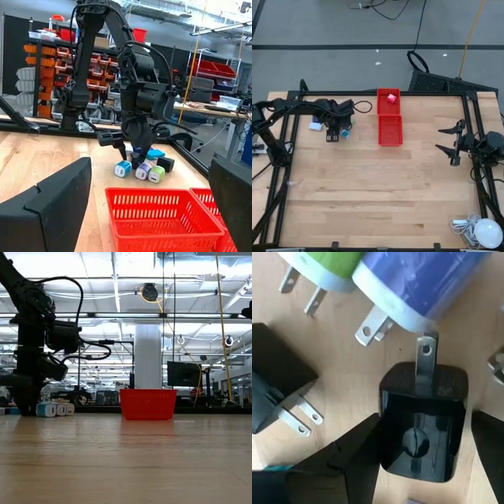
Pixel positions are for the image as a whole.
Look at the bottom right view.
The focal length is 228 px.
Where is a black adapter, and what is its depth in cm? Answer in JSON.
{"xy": [424, 422], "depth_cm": 8.7}
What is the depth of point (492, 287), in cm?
9.4
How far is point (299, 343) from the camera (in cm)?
12.3
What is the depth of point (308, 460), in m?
0.06
